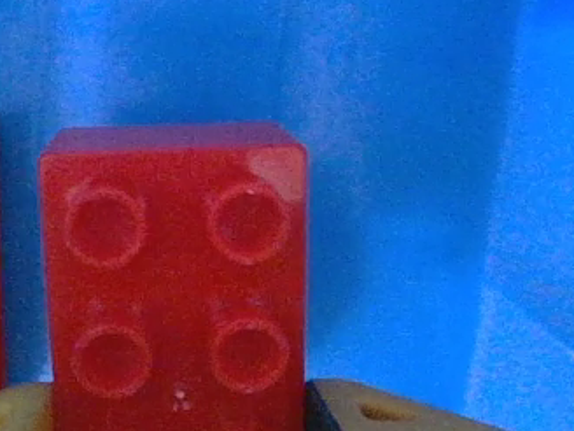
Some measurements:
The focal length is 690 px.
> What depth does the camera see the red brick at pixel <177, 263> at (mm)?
80 millimeters.
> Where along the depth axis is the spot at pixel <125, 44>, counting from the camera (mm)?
118 millimeters.
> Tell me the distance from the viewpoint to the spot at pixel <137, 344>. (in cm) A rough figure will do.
8 centimeters.
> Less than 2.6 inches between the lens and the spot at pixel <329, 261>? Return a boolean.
False
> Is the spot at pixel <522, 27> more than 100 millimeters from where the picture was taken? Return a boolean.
True
